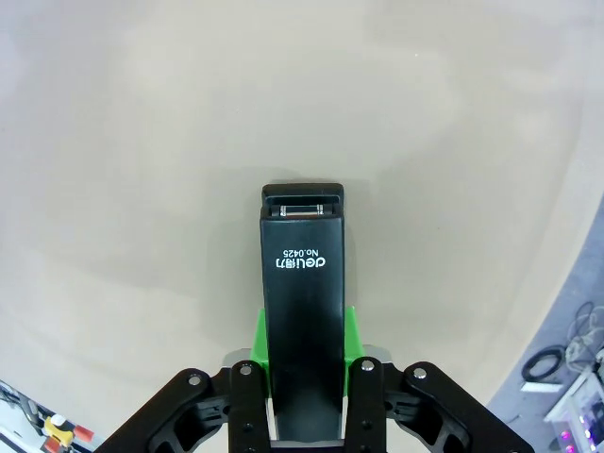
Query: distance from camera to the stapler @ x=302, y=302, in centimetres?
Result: Approximately 11.6 centimetres
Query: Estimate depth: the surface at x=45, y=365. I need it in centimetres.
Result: Approximately 26.3 centimetres
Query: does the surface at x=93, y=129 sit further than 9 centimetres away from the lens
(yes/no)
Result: Yes
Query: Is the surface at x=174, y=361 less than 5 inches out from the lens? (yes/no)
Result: No
